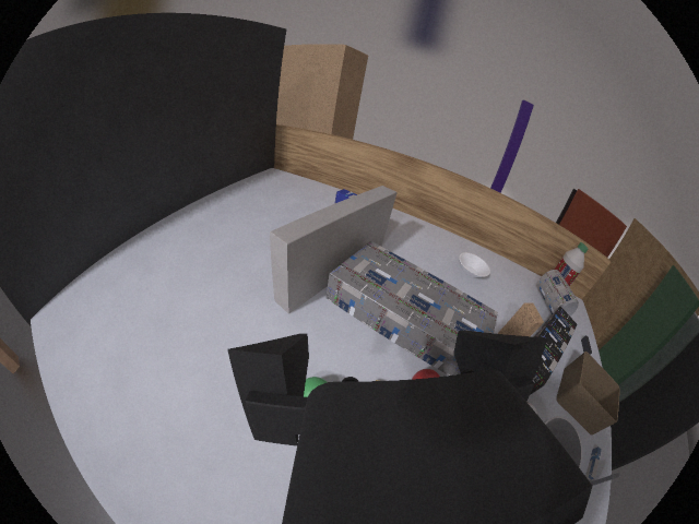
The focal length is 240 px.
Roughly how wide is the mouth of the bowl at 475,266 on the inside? 0.07 m.
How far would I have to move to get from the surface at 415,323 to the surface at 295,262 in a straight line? 0.17 m.
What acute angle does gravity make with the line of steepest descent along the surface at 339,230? 0°.
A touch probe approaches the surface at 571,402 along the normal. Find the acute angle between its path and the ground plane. 0°.
